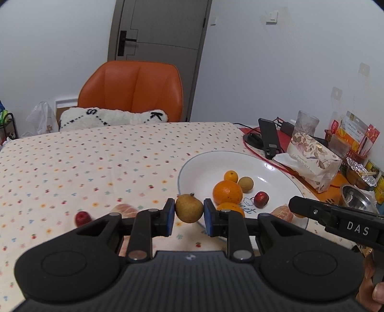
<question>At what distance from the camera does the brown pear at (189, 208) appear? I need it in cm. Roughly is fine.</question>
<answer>around 13 cm</answer>
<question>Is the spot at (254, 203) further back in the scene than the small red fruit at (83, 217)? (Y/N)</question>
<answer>Y</answer>
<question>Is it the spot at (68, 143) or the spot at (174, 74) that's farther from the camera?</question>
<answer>the spot at (174, 74)</answer>
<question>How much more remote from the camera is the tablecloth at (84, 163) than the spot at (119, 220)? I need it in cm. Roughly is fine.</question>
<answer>around 20 cm</answer>
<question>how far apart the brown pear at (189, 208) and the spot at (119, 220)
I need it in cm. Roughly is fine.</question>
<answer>around 6 cm</answer>
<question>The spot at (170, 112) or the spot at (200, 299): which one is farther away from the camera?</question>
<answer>the spot at (170, 112)</answer>
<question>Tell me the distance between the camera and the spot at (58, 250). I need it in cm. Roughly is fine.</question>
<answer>around 5 cm</answer>
